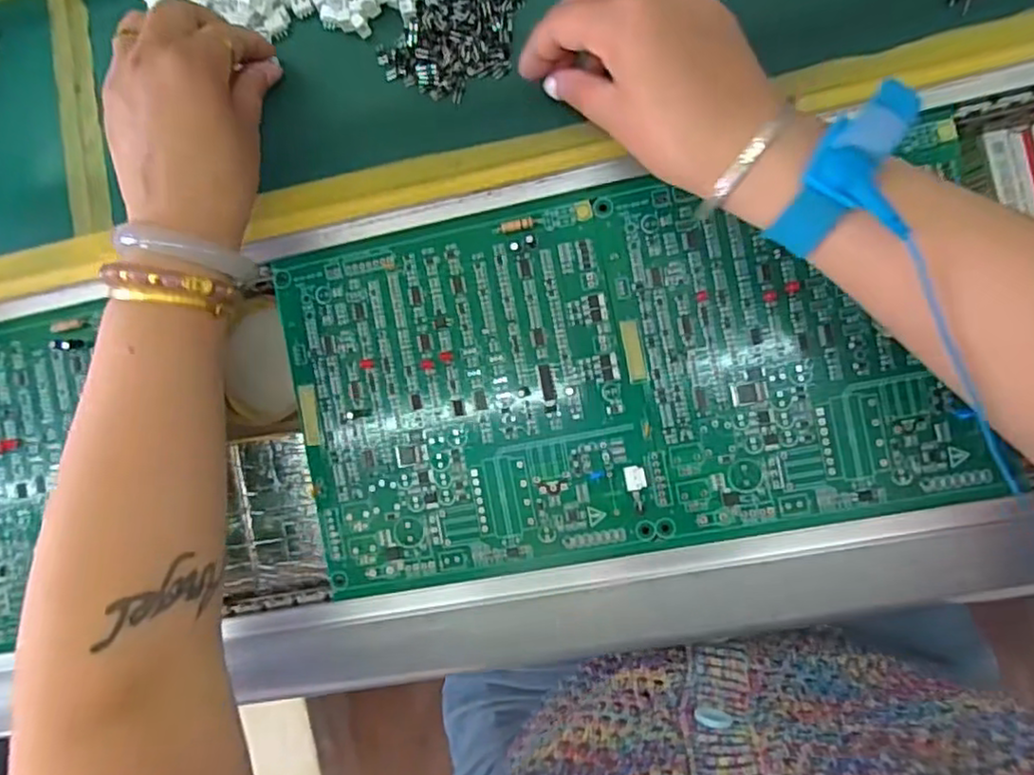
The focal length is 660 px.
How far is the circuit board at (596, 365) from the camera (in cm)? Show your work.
Opposite edges: (319, 521), (973, 415)
Physical size: about 34.6 cm
Size in pixels = sqrt((973 - 319)^2 + (521 - 415)^2) = 663 px
Distance from the camera = focal length * physical size / size in pixels = 660 * 34.6 / 663 = 34.4 cm
